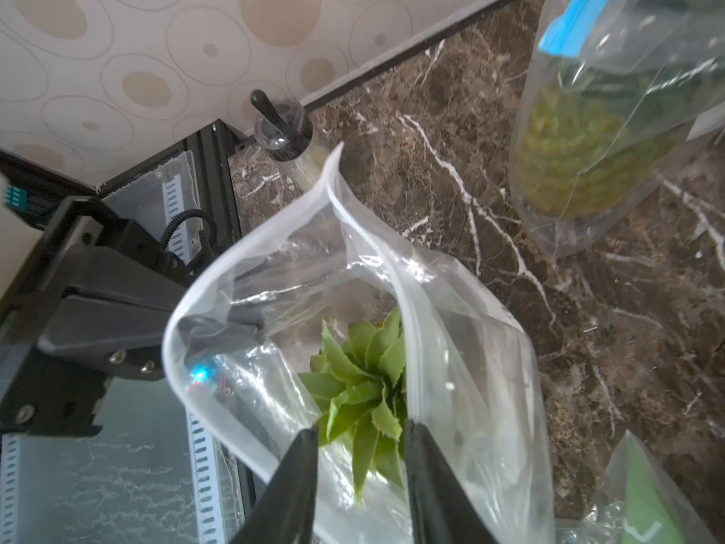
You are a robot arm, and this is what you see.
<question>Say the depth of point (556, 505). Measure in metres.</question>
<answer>0.286 m</answer>
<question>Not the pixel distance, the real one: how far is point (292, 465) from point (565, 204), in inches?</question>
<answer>11.8 in</answer>
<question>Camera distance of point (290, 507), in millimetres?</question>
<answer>64 mm</answer>
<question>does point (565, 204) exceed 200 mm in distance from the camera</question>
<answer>Yes</answer>
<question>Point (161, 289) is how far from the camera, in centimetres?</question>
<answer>13.8 cm</answer>
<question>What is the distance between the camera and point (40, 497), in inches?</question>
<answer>18.2 in</answer>
